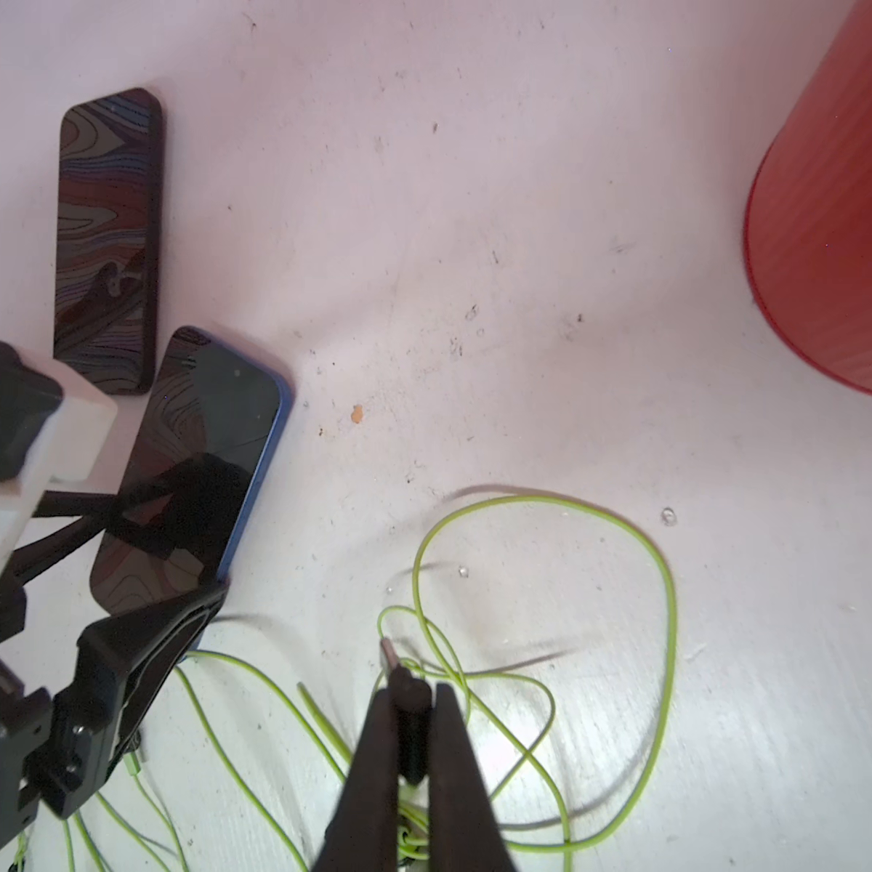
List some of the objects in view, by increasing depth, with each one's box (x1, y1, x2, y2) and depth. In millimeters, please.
- black smartphone: [90, 327, 292, 614]; 237 mm
- black smartphone: [54, 89, 164, 395]; 268 mm

